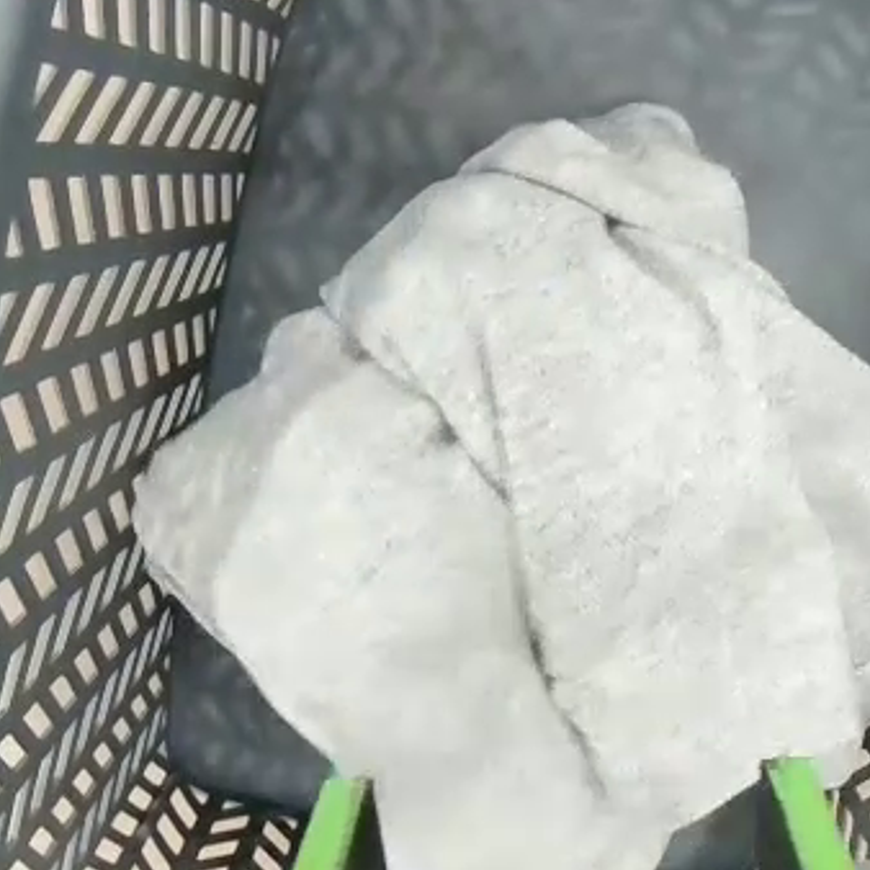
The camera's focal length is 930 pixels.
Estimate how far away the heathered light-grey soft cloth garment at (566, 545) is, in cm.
18.5
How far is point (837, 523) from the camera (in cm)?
19.0
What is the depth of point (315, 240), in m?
0.23
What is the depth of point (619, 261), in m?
0.17
